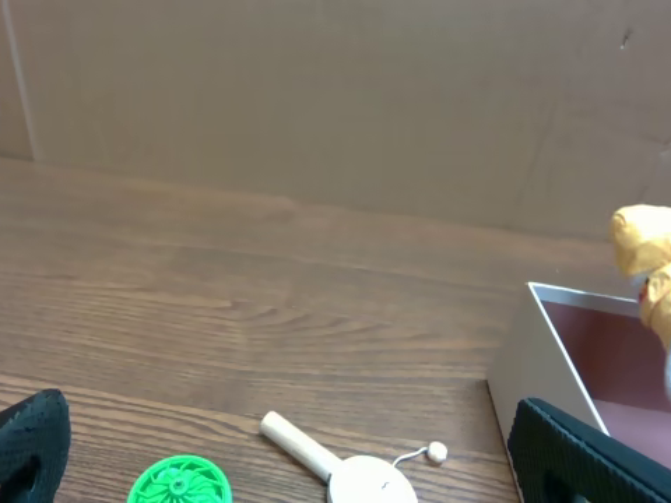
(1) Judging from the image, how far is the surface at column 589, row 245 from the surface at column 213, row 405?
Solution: 538mm
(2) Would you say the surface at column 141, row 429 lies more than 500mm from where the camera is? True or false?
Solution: False
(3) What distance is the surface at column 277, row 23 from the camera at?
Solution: 513mm
